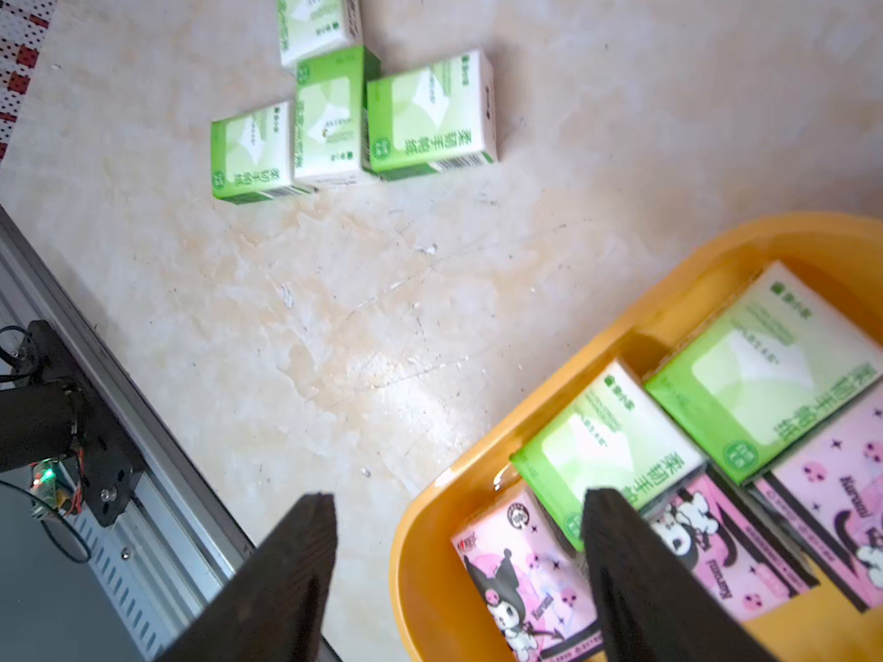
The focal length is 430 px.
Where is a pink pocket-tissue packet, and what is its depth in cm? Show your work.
Pixel: (533, 587)
Endpoints: (487, 608), (573, 559)
Size in the image = √((573 − 487)² + (608 − 559)²) = 99 px
Actual size ≈ 5.0 cm
Distance = focal length × actual size ÷ size in the image = 430 × 5.0 ÷ 99 = 21.7 cm
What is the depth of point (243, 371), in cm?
33.0
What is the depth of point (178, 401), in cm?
36.0
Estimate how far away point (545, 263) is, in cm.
24.1
